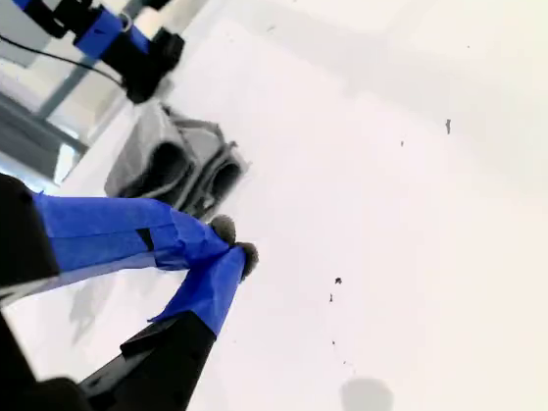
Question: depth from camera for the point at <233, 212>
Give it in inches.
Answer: It's about 11.7 in away.

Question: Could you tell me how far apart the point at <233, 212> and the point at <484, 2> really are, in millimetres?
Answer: It comes to 185 mm.

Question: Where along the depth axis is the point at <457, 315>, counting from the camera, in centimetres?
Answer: I'd say 15.9 cm.

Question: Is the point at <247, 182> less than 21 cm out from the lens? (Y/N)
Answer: N.

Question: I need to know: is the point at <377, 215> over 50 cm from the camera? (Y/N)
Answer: N.

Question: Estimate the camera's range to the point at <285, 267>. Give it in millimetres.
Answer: About 233 mm from the camera.

